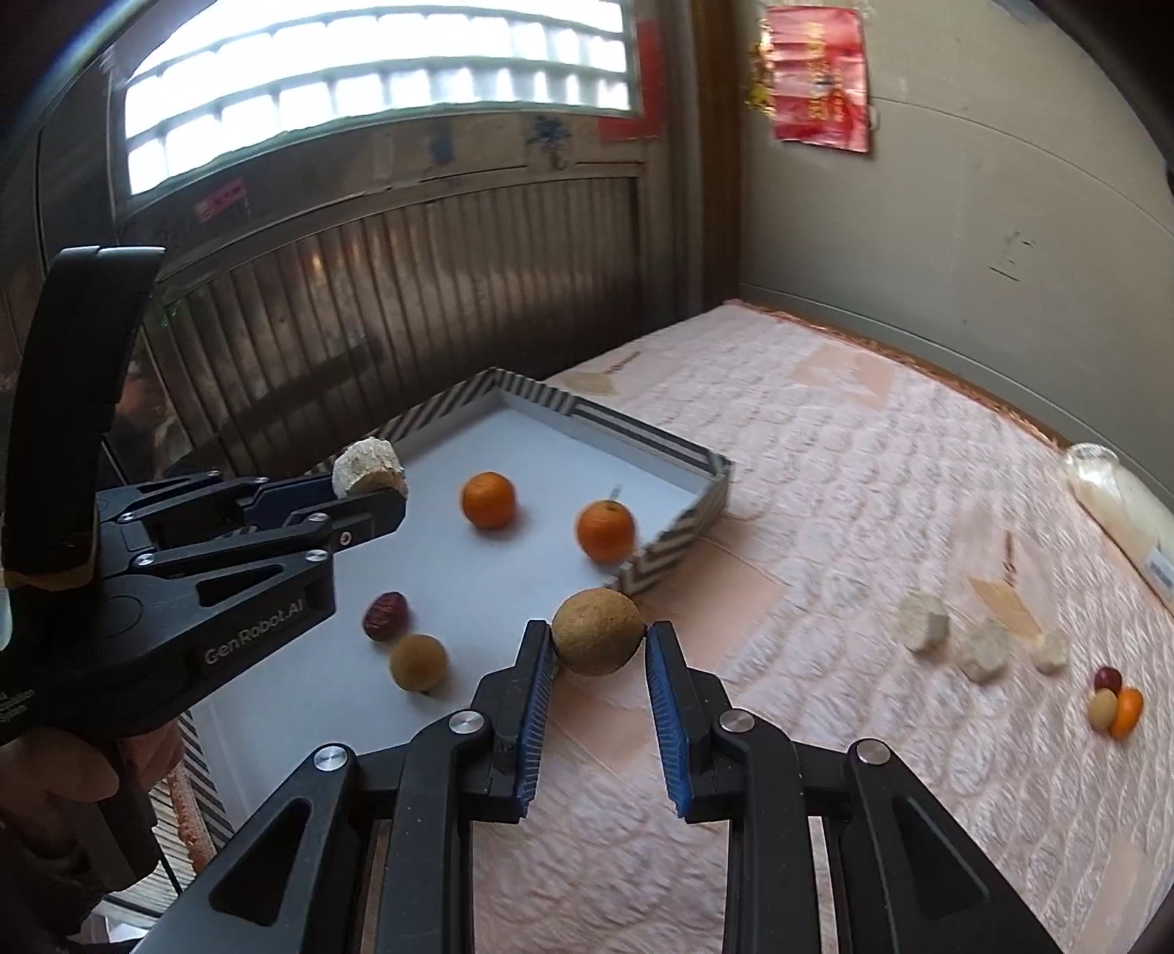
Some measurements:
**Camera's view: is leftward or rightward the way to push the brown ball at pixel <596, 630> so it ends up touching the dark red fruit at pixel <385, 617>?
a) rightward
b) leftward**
b

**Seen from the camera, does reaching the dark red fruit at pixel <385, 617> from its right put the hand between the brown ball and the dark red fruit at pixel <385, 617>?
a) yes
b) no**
a

